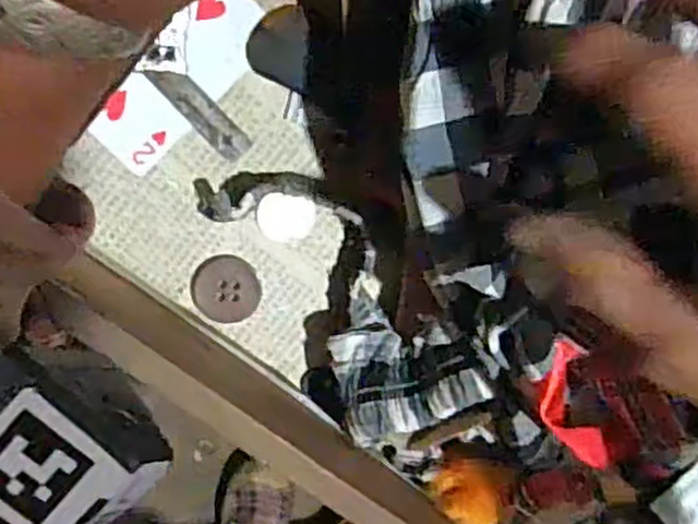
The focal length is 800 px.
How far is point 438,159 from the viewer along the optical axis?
0.273m

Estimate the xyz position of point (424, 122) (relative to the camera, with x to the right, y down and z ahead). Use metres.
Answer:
(0.025, -0.047, 0.270)

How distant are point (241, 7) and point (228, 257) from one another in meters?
0.106

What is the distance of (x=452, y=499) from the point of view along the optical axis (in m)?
0.349

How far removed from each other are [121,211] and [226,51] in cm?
8.1

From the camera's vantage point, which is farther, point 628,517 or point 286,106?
point 628,517

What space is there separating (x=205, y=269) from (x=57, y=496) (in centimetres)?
22.2

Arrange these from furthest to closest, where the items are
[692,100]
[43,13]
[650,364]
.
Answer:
[650,364]
[692,100]
[43,13]

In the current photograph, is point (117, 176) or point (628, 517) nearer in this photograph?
point (117, 176)

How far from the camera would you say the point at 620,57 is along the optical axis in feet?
0.667

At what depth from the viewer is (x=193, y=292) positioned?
35.2 cm

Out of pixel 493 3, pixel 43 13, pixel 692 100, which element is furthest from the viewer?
pixel 493 3

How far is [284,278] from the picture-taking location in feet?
1.181

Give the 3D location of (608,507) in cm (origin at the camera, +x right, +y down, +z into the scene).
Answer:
(13.4, 12.6, 41.3)

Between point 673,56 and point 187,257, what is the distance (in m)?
0.219

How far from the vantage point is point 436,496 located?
352 millimetres

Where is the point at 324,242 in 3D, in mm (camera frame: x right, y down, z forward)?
(-11, -9, 360)

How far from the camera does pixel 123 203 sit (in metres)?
0.340

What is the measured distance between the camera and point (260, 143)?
34.5 centimetres

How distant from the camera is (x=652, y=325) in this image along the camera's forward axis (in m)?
0.215

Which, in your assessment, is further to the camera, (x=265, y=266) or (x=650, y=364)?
(x=265, y=266)

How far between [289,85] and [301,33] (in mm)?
22

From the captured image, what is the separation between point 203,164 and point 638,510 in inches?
11.09
